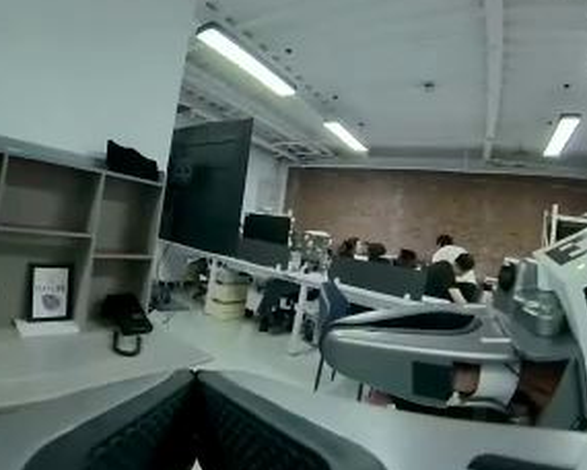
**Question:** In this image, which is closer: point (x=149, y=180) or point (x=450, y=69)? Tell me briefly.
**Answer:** Point (x=149, y=180) and point (x=450, y=69) differ in depth, and the closer of them is point (x=149, y=180).

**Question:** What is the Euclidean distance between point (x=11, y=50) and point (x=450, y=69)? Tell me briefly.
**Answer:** Point (x=11, y=50) and point (x=450, y=69) are 134.4 inches apart.

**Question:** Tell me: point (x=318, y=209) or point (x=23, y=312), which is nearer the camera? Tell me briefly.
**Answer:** Of point (x=318, y=209) and point (x=23, y=312), nearest the camera position is point (x=23, y=312).

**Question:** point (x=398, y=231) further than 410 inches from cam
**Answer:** Nope

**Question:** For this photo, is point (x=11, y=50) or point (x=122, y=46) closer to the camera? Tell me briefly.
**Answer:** Of point (x=11, y=50) and point (x=122, y=46), the lower depth value goes to point (x=11, y=50).

